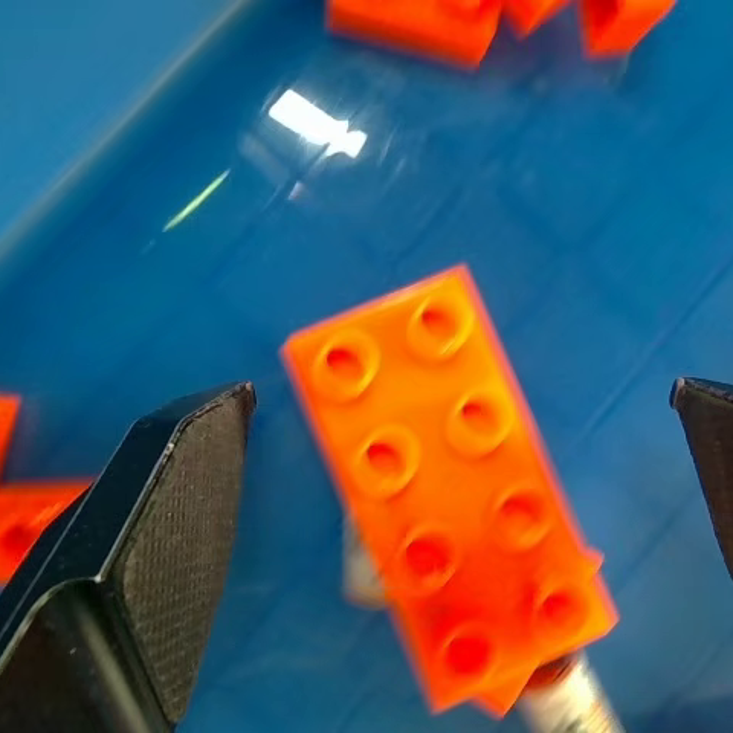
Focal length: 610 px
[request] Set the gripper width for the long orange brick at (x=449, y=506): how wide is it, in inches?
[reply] 1 in
